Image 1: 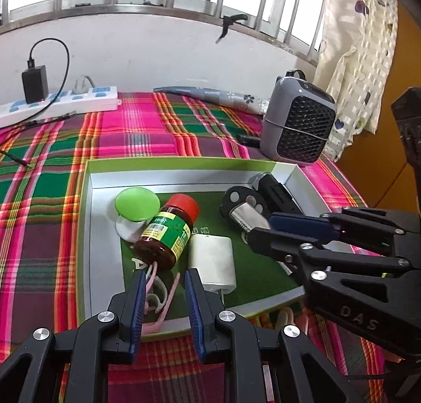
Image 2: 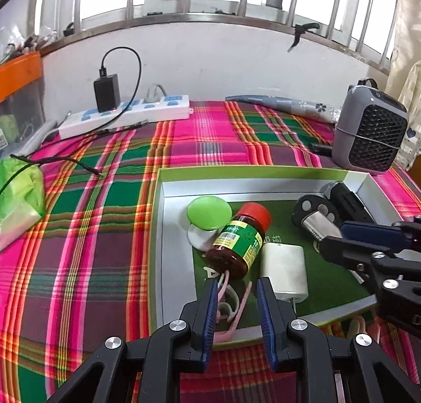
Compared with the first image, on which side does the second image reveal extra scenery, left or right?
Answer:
Left
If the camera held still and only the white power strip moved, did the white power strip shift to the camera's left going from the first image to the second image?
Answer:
No
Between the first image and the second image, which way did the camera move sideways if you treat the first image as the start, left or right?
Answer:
Left
